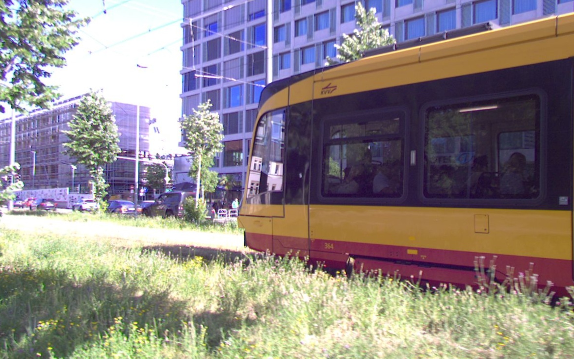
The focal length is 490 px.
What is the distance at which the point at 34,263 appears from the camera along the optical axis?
9.09m

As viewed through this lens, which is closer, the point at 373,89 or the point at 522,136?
the point at 522,136

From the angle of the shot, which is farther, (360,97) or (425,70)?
(360,97)

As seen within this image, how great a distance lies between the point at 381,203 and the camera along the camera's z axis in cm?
657

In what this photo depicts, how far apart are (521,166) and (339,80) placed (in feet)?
9.46

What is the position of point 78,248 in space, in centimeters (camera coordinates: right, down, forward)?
(-442, 144, 1068)

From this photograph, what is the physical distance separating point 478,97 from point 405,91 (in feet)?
3.52

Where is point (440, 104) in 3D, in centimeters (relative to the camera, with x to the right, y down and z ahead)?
(196, -93, 615)

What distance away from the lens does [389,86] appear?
6.56 meters

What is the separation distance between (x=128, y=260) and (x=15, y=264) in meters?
2.01

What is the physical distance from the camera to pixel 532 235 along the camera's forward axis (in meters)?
5.22

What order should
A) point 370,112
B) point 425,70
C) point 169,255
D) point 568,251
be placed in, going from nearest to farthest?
point 568,251, point 425,70, point 370,112, point 169,255

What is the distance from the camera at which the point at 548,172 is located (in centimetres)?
514

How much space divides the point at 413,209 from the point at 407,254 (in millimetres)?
570

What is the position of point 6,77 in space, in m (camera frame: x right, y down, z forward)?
(-4.94, -1.75, 8.93)

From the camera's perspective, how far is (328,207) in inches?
283

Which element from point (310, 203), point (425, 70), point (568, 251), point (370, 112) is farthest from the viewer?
point (310, 203)

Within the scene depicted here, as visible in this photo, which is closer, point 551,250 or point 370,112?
point 551,250

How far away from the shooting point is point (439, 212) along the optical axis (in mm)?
5948

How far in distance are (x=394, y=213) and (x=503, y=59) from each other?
89.4 inches

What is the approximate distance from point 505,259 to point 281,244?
3546mm

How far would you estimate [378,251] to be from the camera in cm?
662

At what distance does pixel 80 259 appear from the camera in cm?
1038
